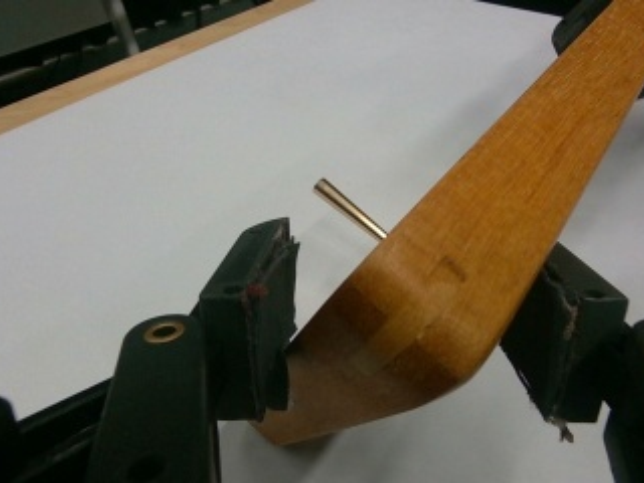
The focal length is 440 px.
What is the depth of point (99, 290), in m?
0.201
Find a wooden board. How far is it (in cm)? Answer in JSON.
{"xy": [401, 337], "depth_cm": 6.4}
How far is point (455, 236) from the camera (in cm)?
7.2
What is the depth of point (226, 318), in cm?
7.2
